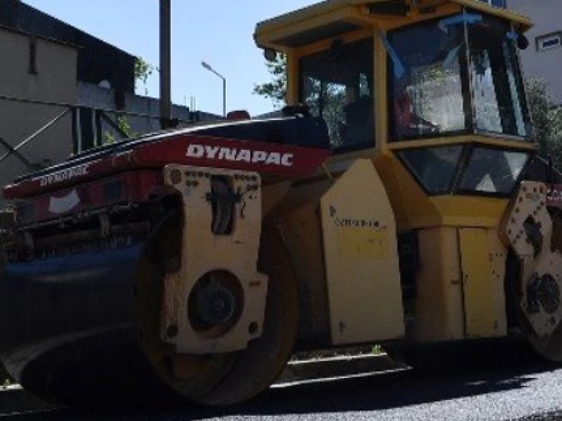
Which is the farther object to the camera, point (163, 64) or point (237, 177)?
point (163, 64)

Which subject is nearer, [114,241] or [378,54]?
[114,241]

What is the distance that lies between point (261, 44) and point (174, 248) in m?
2.63

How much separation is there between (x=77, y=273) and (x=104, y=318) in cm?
31

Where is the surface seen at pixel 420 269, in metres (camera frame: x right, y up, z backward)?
(0.91, -0.38, -7.39)

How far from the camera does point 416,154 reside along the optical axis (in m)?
7.41

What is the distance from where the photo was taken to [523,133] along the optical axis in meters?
8.15

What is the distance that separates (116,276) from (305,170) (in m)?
1.50

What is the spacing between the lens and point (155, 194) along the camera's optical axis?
19.3 ft

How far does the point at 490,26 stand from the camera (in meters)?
7.86

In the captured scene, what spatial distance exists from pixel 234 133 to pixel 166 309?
1.36 metres

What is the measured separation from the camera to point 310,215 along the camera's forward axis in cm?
676

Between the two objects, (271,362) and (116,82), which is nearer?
(271,362)

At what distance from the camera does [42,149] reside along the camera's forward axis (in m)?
10.6

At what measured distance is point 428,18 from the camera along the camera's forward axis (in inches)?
299

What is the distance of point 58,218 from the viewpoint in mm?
6401

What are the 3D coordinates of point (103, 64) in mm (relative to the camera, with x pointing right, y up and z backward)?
(-4897, 4079, -33046)

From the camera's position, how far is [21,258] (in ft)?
22.1

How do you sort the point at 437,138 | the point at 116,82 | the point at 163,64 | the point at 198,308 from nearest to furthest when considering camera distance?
the point at 198,308 < the point at 437,138 < the point at 163,64 < the point at 116,82

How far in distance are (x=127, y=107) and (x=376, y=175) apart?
24.8 m

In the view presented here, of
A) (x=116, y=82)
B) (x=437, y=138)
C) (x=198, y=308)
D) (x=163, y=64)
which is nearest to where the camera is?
(x=198, y=308)

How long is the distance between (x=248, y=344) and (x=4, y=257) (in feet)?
10.4

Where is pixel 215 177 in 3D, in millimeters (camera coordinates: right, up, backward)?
(-337, 171, -6131)
